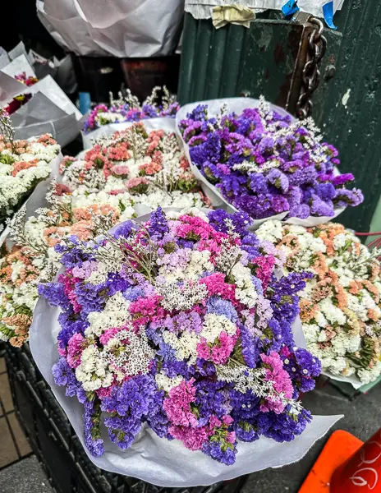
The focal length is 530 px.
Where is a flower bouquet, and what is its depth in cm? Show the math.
Position in the image: (178, 349)
Edge pixels: (65, 241), (299, 458)
Span in the image = sqrt((299 - 65)^2 + (458 - 241)^2) = 319 px
True span: about 38.6 cm
Distance = focal length * true span / span in the image = 530 * 38.6 / 319 = 64.1 cm
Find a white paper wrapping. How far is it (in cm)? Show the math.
Position in the image: (160, 449)
Edge pixels: (32, 353), (298, 459)
Span in the image = sqrt((298 - 32)^2 + (459 - 353)^2) = 286 px
True span: about 34.9 cm
Distance = focal length * true span / span in the image = 530 * 34.9 / 286 = 64.7 cm
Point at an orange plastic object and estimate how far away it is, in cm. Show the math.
Position in the image: (330, 462)
Edge pixels: (309, 492), (350, 433)
Span in the image = sqrt((350 - 309)^2 + (492 - 433)^2) = 72 px
True span: about 13.9 cm
Distance = focal length * true span / span in the image = 530 * 13.9 / 72 = 102.3 cm
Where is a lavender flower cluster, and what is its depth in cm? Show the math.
Position in the image: (268, 163)
Edge pixels: (179, 125), (361, 200)
Span in the image = sqrt((361 - 179)^2 + (200 - 125)^2) = 197 px
True span: about 31.8 cm
Distance = focal length * true span / span in the image = 530 * 31.8 / 197 = 85.6 cm
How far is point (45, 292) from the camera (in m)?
0.669
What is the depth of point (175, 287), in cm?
64.1
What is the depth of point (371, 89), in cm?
103.7
